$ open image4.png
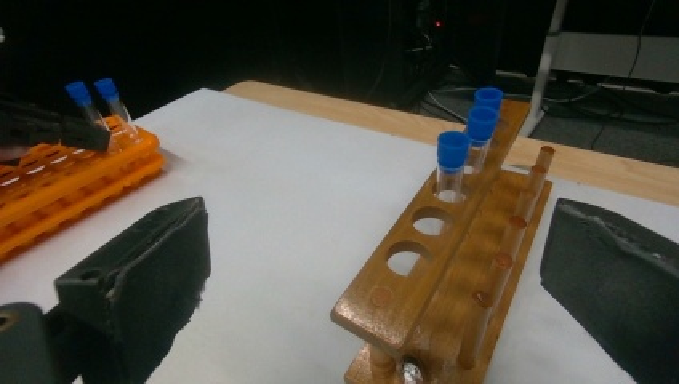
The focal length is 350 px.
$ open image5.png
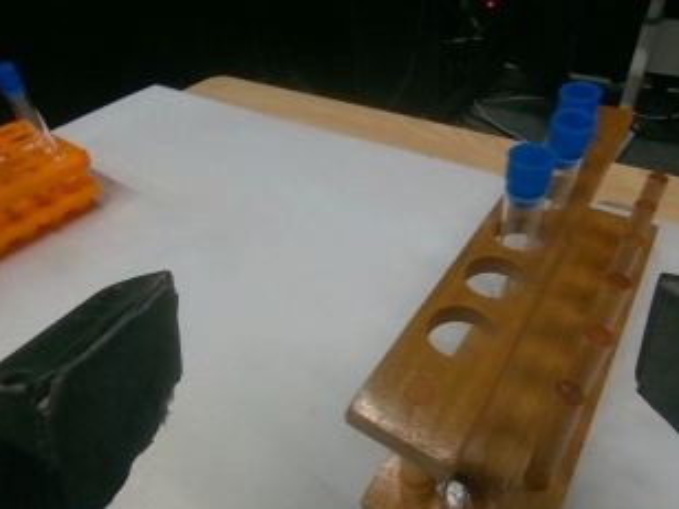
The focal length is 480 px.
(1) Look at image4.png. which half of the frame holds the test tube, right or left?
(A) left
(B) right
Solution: B
